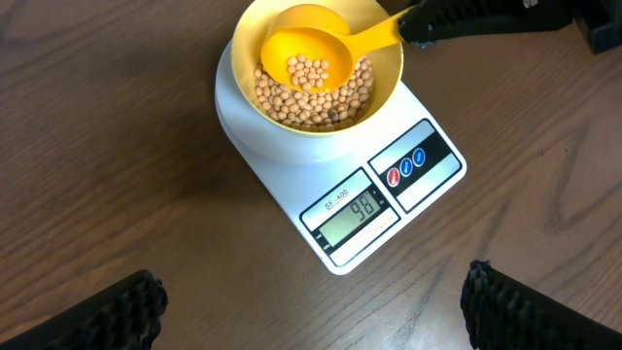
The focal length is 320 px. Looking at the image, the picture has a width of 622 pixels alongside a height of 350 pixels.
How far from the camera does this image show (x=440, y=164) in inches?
10.77

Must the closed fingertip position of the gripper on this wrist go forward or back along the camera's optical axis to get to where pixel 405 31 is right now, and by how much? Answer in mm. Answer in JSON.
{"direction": "forward", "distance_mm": 85}

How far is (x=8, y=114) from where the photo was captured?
11.44 inches

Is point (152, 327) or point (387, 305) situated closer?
point (152, 327)

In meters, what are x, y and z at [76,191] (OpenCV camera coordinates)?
(-0.211, 0.014, 0.278)

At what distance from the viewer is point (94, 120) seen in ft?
0.955

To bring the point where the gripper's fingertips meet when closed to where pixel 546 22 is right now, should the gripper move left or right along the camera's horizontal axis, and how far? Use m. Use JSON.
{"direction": "right", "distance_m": 0.114}

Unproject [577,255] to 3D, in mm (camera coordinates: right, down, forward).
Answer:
(235, 71, 278)

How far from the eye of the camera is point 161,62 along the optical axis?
0.998 feet

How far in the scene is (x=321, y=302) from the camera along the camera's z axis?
0.264 m

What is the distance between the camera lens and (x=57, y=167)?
0.282 m

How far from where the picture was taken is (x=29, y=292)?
26.0 centimetres

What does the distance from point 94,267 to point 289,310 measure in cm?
16.9

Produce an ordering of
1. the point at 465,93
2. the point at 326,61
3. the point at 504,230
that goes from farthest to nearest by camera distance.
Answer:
the point at 465,93 > the point at 504,230 > the point at 326,61

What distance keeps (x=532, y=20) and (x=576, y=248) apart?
0.227m

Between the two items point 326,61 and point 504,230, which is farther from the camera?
point 504,230

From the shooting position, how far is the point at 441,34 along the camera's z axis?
17.6cm

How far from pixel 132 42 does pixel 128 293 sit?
1.013 feet

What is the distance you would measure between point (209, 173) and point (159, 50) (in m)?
0.136

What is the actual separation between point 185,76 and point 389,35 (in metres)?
0.204

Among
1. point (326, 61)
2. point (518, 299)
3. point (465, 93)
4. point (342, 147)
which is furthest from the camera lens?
point (465, 93)

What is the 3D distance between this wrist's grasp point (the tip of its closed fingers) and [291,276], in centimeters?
18.1

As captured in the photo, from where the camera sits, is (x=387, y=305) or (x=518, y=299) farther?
(x=387, y=305)

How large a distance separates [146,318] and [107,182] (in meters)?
0.239

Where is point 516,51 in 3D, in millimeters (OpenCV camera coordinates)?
(205, -126, 317)

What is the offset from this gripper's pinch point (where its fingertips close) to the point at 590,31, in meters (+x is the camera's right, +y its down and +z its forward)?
(0.119, -0.095, 0.038)

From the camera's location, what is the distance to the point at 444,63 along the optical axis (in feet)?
1.022
